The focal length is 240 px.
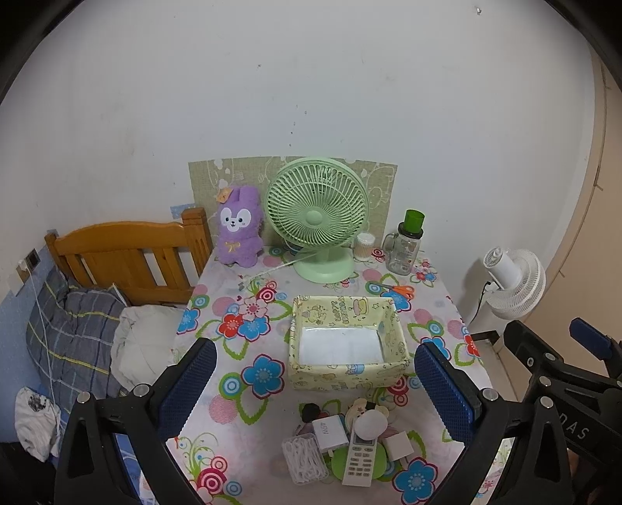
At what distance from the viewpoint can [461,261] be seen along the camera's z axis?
2.767 ft

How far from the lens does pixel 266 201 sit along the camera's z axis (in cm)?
48.6

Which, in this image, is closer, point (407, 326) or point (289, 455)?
point (289, 455)

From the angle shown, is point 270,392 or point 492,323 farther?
point 492,323

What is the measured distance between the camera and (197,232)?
663mm

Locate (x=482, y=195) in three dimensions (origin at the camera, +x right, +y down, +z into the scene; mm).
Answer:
(591, -267, 656)

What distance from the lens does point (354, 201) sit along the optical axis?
1.468 ft

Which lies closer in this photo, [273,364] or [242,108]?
[273,364]

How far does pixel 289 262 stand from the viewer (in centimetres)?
69.6

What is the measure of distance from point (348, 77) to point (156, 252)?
80.7cm

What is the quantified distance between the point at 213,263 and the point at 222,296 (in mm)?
145

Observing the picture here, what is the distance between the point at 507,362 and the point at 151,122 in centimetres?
210.3

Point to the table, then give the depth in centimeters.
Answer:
[447,311], 56.4 centimeters

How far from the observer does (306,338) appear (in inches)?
18.97

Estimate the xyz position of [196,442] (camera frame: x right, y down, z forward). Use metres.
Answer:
(-0.204, 0.297, 0.299)

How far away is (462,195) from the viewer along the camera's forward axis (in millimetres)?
661

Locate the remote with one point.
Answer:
(360, 453)

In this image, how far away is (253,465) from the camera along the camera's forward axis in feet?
0.94

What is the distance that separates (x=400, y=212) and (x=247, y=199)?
0.47m
